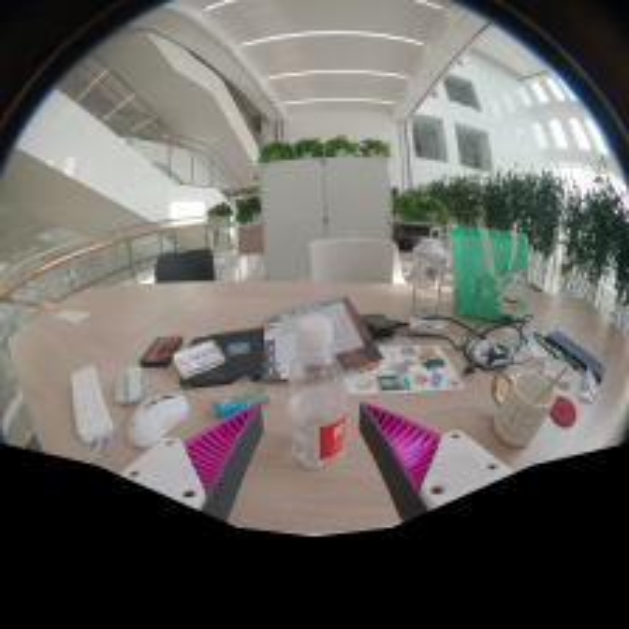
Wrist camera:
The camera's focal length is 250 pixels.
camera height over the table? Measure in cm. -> 25.5 cm.
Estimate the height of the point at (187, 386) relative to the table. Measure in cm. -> 0.0 cm.
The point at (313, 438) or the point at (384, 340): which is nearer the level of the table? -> The point at (384, 340).
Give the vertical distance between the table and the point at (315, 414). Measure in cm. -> 9.7 cm.
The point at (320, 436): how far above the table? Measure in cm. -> 6.9 cm.
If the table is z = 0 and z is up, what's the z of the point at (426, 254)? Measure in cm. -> 17.6 cm.
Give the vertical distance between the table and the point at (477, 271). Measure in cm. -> 14.0 cm.
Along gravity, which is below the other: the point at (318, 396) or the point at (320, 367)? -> The point at (318, 396).
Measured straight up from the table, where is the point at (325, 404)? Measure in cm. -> 10.7 cm.
